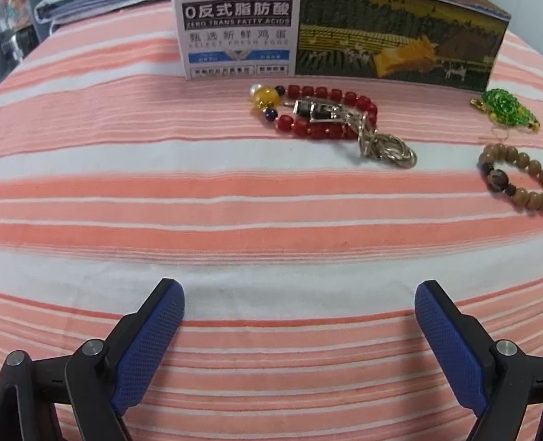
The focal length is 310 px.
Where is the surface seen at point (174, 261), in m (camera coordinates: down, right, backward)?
(0.018, -0.043, -0.131)

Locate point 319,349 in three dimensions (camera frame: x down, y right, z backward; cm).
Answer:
(4.9, 1.7, -10.9)

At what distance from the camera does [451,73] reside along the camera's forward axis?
209mm

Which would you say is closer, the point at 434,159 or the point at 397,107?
the point at 434,159

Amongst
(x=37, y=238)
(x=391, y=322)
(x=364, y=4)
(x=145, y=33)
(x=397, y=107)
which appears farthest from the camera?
(x=145, y=33)

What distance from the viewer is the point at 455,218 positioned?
0.144 meters

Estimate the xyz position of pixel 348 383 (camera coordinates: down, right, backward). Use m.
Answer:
(0.061, 0.027, -0.101)

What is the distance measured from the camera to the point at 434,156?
171mm

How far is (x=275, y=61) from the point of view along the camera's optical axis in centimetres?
20.8

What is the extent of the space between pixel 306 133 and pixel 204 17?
111mm

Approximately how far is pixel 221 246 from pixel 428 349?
0.325 feet

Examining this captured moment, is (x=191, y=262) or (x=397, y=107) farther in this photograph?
(x=397, y=107)

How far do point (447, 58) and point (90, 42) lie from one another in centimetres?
39.6

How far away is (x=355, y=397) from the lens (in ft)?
0.319

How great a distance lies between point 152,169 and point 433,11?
22.1 cm

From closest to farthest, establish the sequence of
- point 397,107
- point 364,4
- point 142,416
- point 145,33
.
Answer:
point 142,416 < point 364,4 < point 397,107 < point 145,33

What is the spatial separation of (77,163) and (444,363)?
8.41 inches

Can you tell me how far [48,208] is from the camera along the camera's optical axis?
14.5 centimetres

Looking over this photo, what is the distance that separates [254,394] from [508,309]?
12.1 centimetres

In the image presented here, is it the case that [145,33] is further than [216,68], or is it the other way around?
[145,33]

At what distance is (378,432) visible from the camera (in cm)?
8.8

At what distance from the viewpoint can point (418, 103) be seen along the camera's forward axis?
20.6 cm

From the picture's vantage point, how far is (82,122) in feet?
0.630
